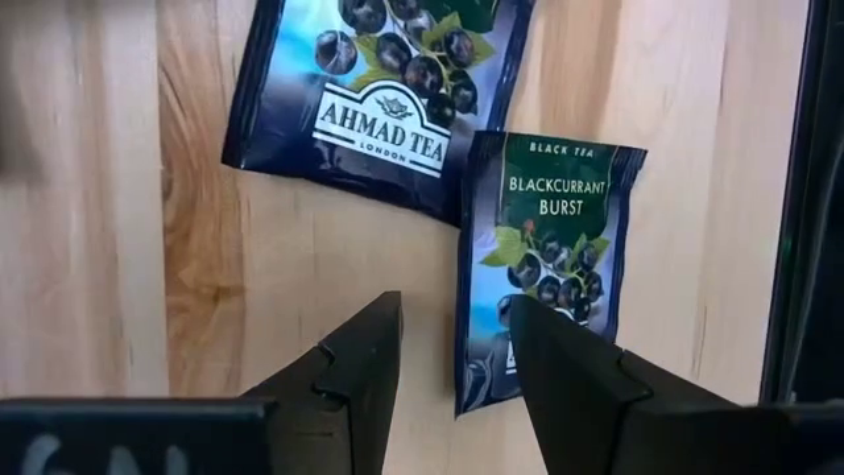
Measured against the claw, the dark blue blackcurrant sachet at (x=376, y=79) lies left.
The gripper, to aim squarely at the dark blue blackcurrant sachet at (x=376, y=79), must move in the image up.
